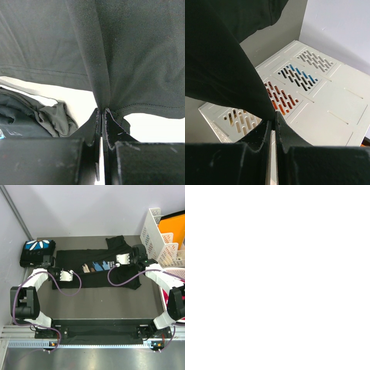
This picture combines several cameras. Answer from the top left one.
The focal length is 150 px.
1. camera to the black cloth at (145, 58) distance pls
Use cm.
15.0
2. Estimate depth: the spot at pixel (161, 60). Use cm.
14.4
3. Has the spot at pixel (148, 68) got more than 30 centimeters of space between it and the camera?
no
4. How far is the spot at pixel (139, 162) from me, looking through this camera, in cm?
3.0
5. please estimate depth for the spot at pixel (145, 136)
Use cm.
23.0
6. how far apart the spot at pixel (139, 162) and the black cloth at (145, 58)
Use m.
0.137
